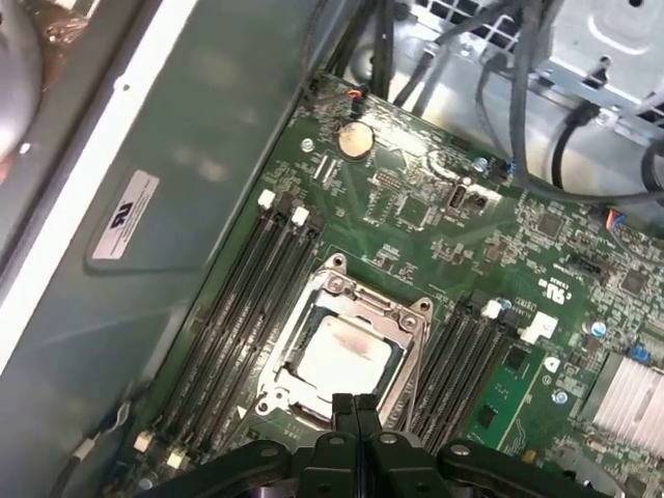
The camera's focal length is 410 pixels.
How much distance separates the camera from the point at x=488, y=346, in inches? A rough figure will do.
9 in
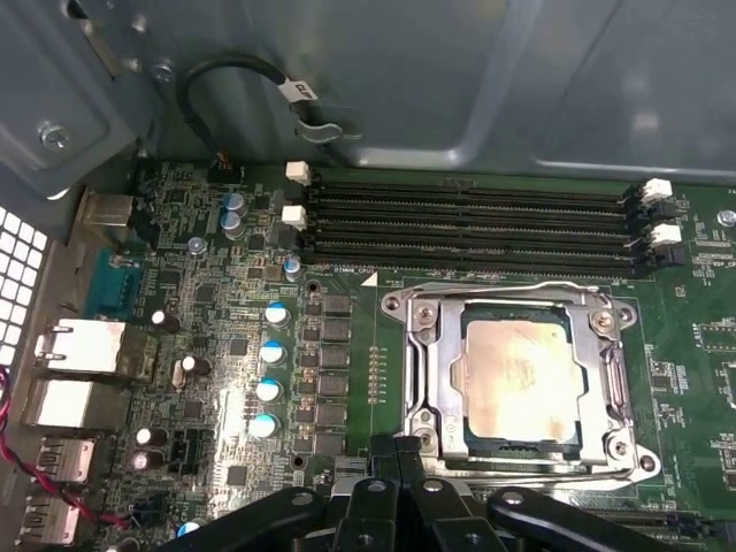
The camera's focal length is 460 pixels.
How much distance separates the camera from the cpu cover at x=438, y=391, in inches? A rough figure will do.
7 in
